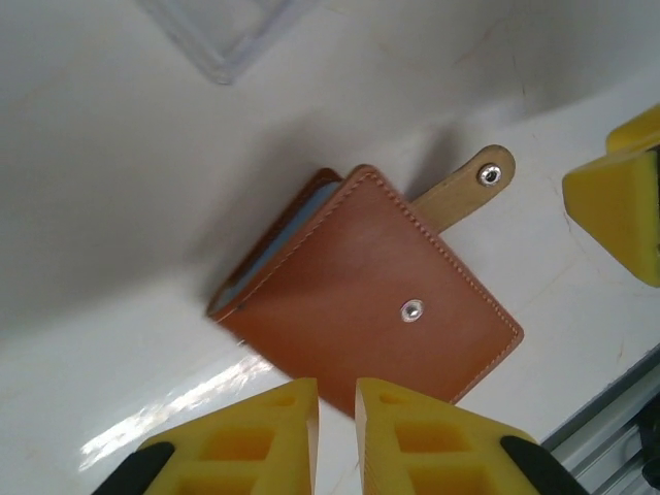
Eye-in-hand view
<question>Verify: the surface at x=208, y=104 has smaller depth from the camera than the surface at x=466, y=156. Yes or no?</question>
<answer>yes</answer>
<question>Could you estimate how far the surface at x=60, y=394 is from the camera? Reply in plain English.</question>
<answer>Estimated at 13.6 centimetres.</answer>
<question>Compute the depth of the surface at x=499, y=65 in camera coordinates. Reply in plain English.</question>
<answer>That's 19.4 centimetres.</answer>
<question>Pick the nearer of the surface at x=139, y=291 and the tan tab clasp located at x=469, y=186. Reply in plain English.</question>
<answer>The surface at x=139, y=291.</answer>
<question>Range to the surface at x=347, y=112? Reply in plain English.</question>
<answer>Roughly 16.6 centimetres.</answer>
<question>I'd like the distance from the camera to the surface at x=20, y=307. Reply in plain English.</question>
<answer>Depth: 12.9 centimetres.</answer>
